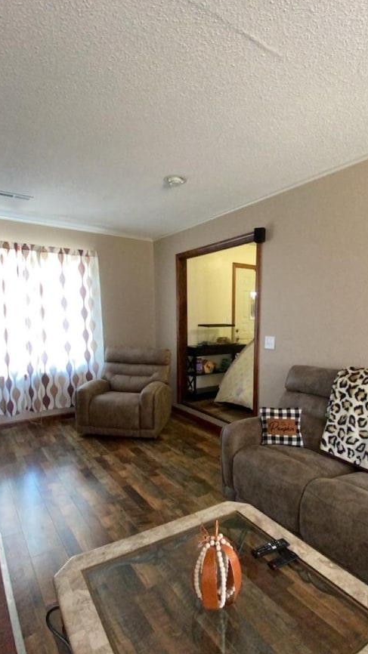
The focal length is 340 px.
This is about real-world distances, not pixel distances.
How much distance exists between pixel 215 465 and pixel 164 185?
247 centimetres

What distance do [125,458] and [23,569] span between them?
1.40 meters

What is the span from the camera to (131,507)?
7.33 feet

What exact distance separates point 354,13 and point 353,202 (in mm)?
1345

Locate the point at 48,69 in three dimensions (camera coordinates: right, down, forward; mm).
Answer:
(-586, -1110, 1621)

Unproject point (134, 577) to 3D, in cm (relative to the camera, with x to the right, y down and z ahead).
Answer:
(-18, 90, 113)

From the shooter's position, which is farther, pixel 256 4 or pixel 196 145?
pixel 196 145

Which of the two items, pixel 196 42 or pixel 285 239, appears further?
pixel 285 239

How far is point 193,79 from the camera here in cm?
165

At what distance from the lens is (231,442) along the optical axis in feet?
7.22

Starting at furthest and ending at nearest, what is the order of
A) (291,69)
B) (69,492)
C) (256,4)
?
(69,492) > (291,69) > (256,4)

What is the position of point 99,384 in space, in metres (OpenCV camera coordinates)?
(-0.97, 0.69, 3.87)

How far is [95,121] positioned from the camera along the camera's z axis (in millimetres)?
2010

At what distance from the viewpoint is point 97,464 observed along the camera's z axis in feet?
9.63

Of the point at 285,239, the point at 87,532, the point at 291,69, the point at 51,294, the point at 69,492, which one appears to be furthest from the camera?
the point at 51,294

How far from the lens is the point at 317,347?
2.67 meters

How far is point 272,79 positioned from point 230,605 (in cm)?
213

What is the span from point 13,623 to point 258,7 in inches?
103

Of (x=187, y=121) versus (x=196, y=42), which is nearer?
(x=196, y=42)

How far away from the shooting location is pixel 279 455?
201 centimetres

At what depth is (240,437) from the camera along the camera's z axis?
7.27 ft

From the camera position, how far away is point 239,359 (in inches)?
174

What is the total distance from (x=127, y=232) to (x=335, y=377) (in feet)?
11.2
